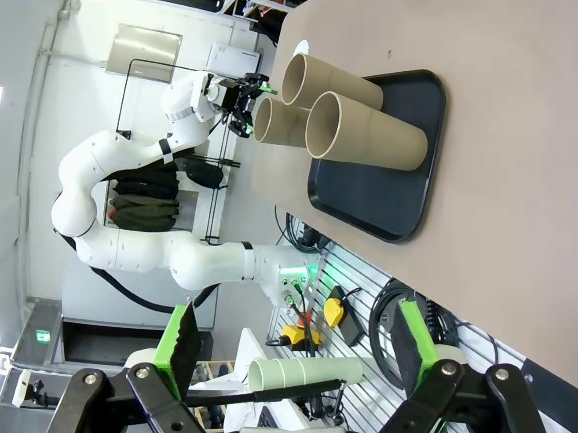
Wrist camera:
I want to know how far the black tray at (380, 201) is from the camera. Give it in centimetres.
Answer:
57.1 cm from the camera.
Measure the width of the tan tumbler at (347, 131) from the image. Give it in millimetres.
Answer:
Probably around 72 mm.
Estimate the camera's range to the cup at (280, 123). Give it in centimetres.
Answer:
About 62.3 cm.
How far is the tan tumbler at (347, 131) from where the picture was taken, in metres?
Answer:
About 0.412 m.
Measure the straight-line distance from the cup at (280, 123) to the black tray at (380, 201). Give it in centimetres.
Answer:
Straight line: 21.9 cm.
